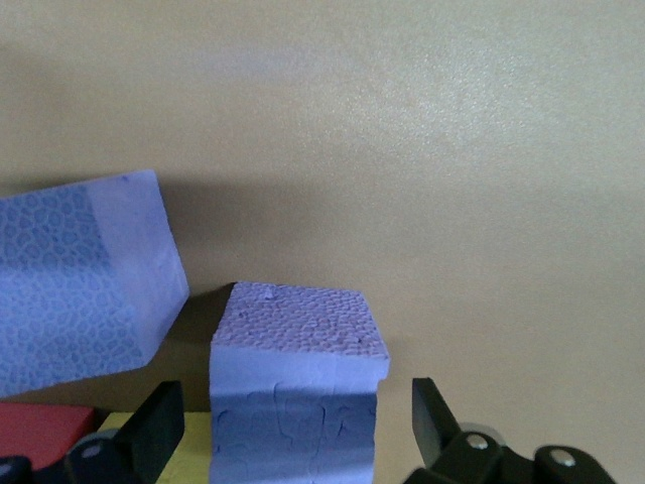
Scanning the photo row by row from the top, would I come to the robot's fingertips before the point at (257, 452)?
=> yep
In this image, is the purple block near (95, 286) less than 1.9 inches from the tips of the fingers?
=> nope
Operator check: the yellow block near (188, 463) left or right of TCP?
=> left
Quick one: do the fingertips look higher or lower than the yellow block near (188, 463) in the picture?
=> higher
